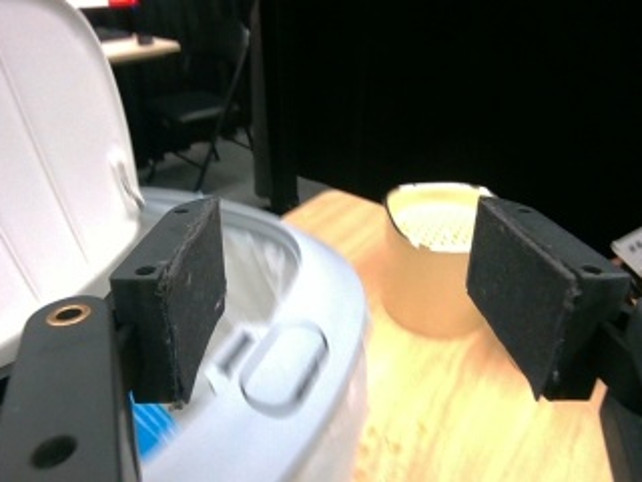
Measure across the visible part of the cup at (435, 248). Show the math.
Actual size ≈ 18.9 cm
Edge pixels: (433, 336), (437, 183)
Apparent size = sqrt((437 - 433)^2 + (336 - 183)^2) = 153 px
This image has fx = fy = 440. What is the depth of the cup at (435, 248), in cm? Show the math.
Depth = focal length * actual size / apparent size = 440 * 18.9 / 153 = 54.4 cm
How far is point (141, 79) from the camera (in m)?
2.136
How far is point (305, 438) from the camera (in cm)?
14.0
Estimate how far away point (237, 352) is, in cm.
16.7
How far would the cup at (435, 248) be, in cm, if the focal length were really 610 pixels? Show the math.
Depth = focal length * actual size / apparent size = 610 * 18.9 / 153 = 75.4 cm
